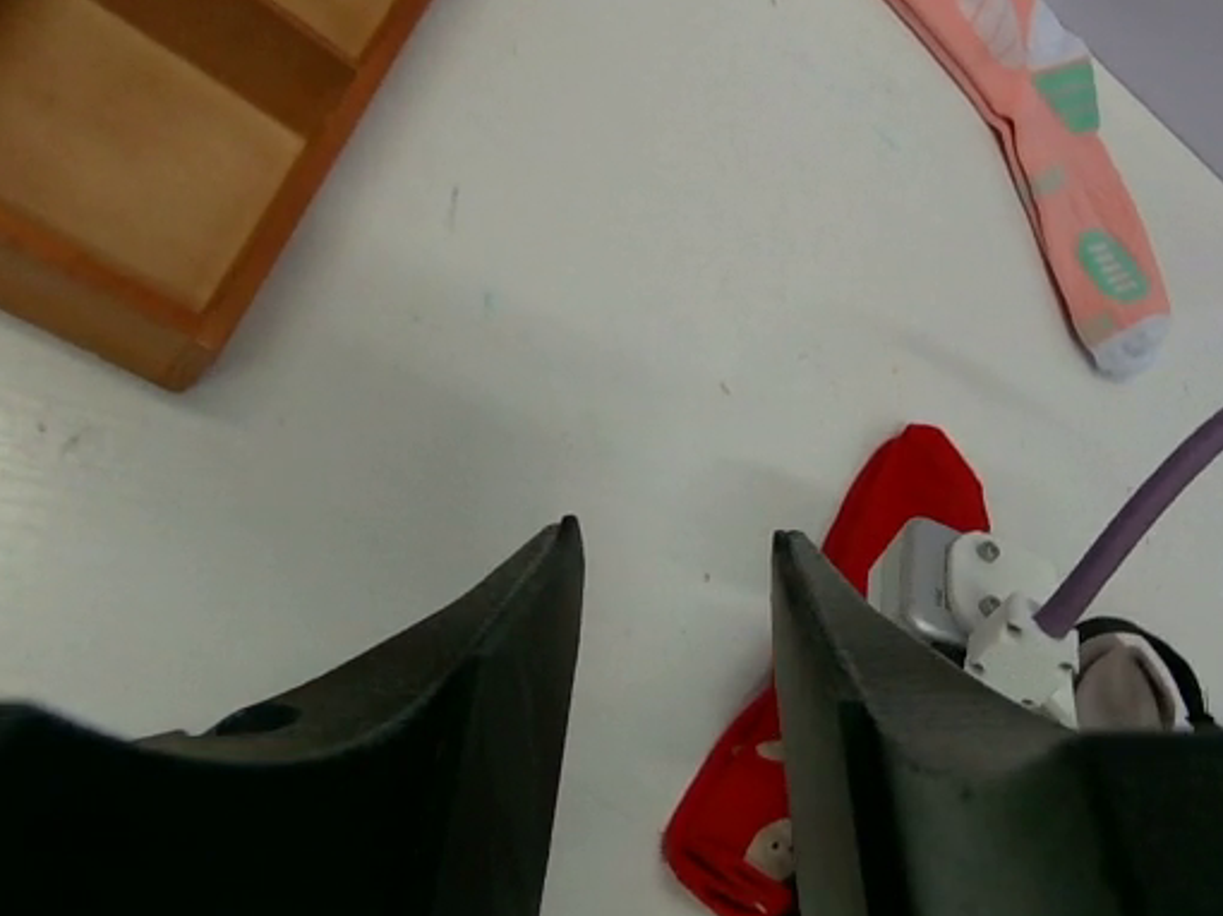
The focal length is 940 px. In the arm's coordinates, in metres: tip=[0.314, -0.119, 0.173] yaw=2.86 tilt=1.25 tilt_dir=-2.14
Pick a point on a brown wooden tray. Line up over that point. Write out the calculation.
Brown wooden tray: pixel (178, 27)
Spot straight below the gripper: (327, 607)
Offset right in the image: about -0.066 m
Offset up in the image: about 0.152 m
Image right, in the arm's axes = (cos(yaw), sin(yaw)) = (cos(2.86), sin(2.86)) = (-0.961, 0.278)
Image up, in the arm's axes = (-sin(yaw), cos(yaw)) = (-0.278, -0.961)
Move = offset right * image right + offset up * image up = -0.066 * (-0.961, 0.278) + 0.152 * (-0.278, -0.961) = (0.021, -0.164) m
New position = tip + move = (0.314, -0.119) + (0.021, -0.164) = (0.335, -0.283) m
Distance to move = sqrt(0.021^2 + (-0.164)^2) = 0.165 m
Lined up before moving (within 0.02 m)? 0.165 >= 0.02, so no
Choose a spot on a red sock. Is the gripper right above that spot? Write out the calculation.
Red sock: pixel (727, 835)
Spot straight below the gripper: (327, 607)
Offset right in the image: about 0.143 m
Offset up in the image: about -0.071 m
Image right, in the arm's axes = (cos(yaw), sin(yaw)) = (cos(2.86), sin(2.86)) = (-0.961, 0.278)
Image up, in the arm's axes = (-sin(yaw), cos(yaw)) = (-0.278, -0.961)
Move = offset right * image right + offset up * image up = 0.143 * (-0.961, 0.278) + (-0.071) * (-0.278, -0.961) = (-0.118, 0.108) m
New position = tip + move = (0.314, -0.119) + (-0.118, 0.108) = (0.196, -0.011) m
Distance to move = sqrt((-0.118)^2 + 0.108^2) = 0.160 m
Lined up (within 0.02 m)? 0.160 >= 0.02, so no
